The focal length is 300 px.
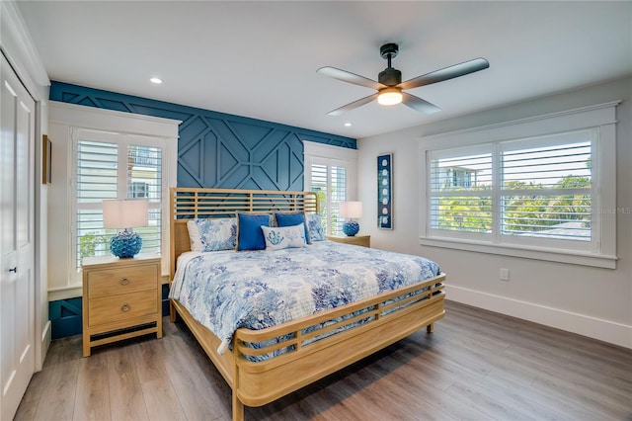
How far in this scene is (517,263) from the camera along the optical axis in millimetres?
3543

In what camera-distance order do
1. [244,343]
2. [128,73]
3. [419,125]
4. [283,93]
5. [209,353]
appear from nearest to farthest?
[244,343] → [209,353] → [128,73] → [283,93] → [419,125]

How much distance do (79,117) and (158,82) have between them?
90 centimetres

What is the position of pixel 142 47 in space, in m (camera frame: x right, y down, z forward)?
(-1.35, -1.26, 2.31)

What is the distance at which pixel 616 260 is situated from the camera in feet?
9.45

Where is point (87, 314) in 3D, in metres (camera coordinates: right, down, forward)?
(-2.00, 0.91, 2.60)

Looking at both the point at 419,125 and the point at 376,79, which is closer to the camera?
the point at 376,79

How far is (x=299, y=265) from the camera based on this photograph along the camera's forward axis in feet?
8.52

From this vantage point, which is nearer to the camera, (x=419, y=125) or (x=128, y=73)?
(x=128, y=73)

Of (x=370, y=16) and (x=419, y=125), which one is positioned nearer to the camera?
(x=370, y=16)

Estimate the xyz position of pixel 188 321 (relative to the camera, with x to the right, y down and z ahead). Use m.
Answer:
(-1.19, 1.04, 2.77)

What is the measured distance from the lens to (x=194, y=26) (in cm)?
204

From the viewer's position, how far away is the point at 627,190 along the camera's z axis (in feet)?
9.25

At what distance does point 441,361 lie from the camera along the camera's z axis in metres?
2.52

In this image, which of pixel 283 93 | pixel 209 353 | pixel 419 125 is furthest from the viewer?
pixel 419 125

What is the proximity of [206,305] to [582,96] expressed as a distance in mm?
4145

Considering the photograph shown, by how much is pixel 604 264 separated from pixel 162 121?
494 cm

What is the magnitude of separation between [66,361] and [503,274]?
4.58 m

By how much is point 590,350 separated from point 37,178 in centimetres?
499

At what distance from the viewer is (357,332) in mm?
2174

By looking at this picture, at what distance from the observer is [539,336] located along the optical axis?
9.87 feet

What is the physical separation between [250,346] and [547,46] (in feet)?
9.96

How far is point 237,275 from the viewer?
222cm
